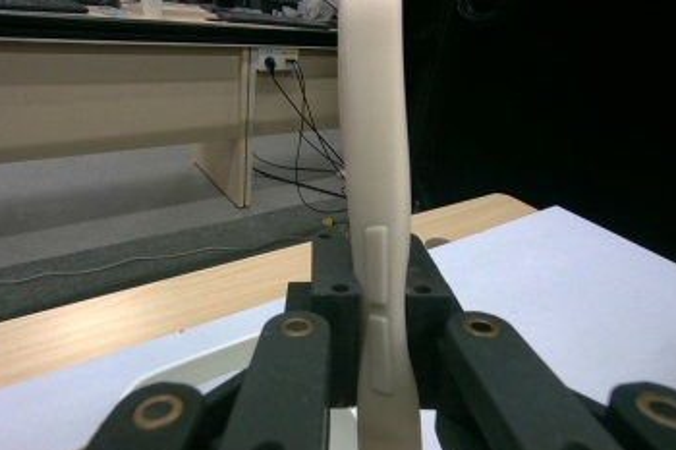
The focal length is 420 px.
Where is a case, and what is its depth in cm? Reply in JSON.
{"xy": [377, 194], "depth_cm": 8.0}
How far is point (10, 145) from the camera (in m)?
1.24
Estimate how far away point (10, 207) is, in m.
1.63
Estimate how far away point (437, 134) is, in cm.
148.0
